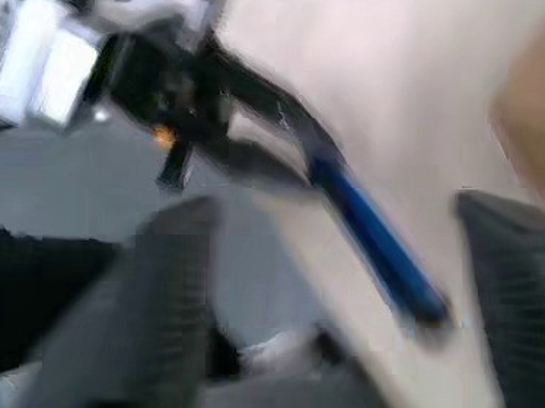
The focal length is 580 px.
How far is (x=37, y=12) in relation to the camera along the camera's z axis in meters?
0.18

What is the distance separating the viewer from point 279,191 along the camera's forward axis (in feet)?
0.78

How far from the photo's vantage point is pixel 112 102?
0.774 feet

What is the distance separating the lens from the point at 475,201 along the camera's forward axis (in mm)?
90

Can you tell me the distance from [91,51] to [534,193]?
160 millimetres

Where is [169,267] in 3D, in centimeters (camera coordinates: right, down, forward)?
(-1.3, 0.8, 7.7)

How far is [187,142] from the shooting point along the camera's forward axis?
244 mm

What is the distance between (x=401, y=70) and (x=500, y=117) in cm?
11.7

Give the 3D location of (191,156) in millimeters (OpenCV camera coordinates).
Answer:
(-37, -22, 267)

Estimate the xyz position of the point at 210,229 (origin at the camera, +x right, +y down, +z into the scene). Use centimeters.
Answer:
(-0.9, 0.4, 8.8)

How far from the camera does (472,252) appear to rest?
3.50 inches

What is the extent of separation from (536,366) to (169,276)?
47mm

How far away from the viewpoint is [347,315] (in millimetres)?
225

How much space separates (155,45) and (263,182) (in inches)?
2.76

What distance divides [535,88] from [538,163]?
0.107ft

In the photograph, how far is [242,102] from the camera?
9.47 inches

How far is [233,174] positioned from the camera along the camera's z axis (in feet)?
0.78
